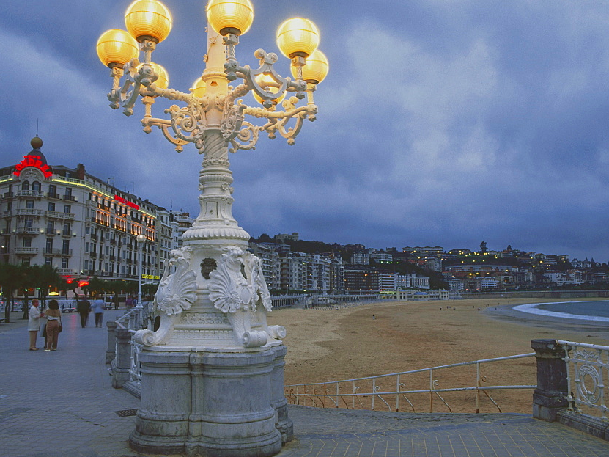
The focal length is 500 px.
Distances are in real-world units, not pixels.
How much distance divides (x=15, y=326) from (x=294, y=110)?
970 inches

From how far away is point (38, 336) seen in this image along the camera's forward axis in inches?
762

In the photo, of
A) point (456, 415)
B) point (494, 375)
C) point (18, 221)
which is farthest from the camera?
point (18, 221)

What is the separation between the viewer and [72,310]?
143 feet

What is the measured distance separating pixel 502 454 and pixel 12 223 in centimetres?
6669

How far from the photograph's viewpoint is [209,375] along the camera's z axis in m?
4.99

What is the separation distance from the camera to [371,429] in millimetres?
6247

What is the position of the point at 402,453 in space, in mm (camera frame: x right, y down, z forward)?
(964, 2204, 4856)

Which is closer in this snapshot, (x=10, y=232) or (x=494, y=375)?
(x=494, y=375)

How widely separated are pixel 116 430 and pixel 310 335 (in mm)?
27758

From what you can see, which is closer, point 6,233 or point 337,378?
point 337,378

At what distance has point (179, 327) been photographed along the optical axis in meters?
5.28

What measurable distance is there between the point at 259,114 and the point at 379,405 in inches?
346

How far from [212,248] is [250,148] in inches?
61.7

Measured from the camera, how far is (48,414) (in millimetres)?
6781

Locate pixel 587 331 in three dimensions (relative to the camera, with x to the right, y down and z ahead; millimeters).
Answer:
(19646, 7172, 33965)

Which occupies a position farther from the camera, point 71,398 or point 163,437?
point 71,398

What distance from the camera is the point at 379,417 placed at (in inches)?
304

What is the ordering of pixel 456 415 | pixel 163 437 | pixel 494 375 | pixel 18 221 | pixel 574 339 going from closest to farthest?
pixel 163 437
pixel 456 415
pixel 494 375
pixel 574 339
pixel 18 221

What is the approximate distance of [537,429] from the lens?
19.0 ft

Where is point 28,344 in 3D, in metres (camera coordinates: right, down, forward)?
(-8.89, 3.74, 16.29)

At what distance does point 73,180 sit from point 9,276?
1452 inches

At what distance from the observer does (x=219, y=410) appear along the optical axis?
4910mm
